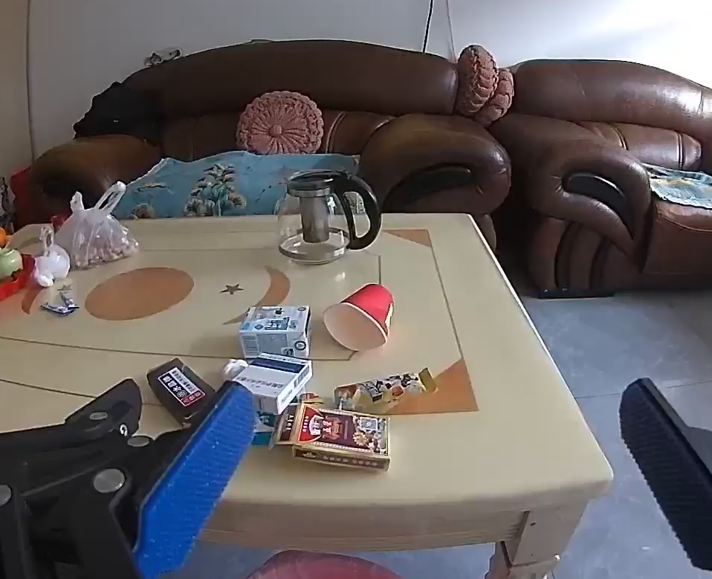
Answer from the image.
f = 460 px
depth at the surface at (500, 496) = 0.37 m
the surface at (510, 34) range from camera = 1.93 m
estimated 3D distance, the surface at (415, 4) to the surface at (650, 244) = 1.56 m
